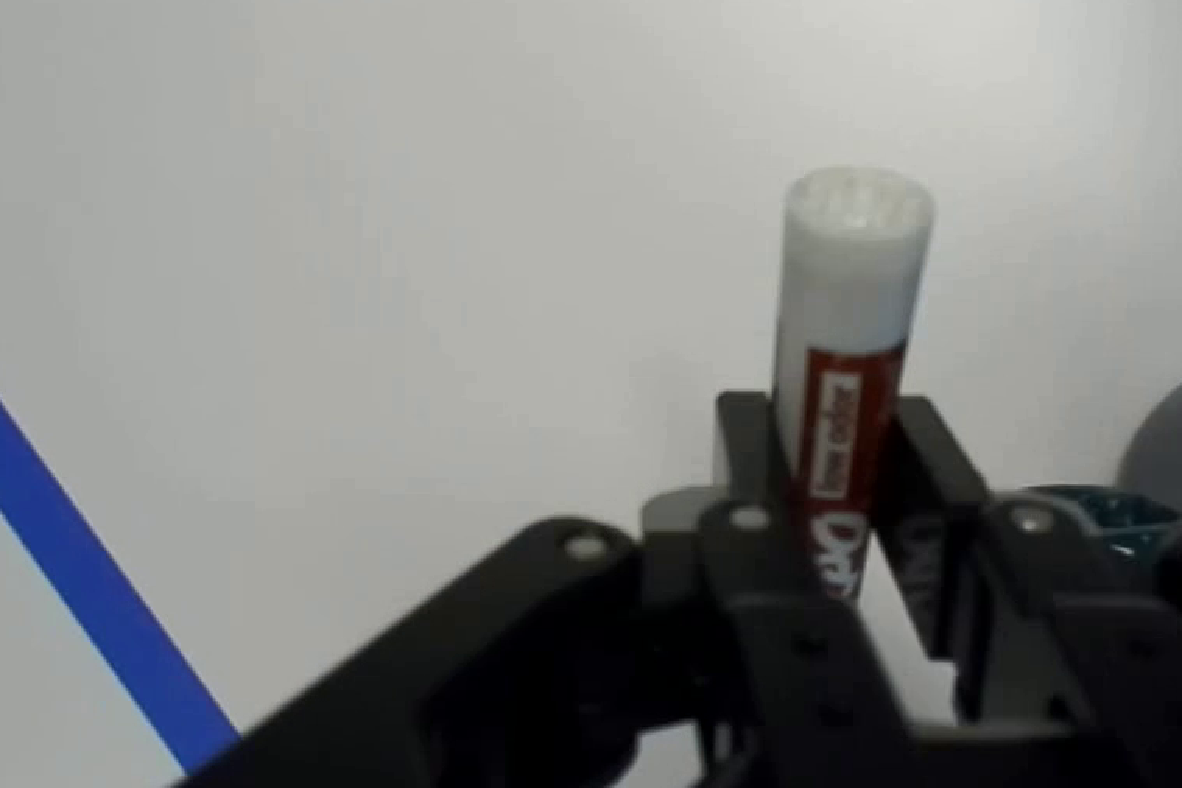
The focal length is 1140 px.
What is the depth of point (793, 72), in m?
0.32
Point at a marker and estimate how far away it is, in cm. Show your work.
Location: (857, 209)
Endpoints: (776, 365), (896, 390)
Span in pixels = √((896 − 776)² + (390 − 365)²) = 123 px
Physical span ≈ 1.6 cm
Depth = focal length × physical span / span in pixels = 1140 × 1.6 / 123 = 14.8 cm
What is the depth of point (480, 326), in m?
0.34
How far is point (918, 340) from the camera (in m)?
0.31
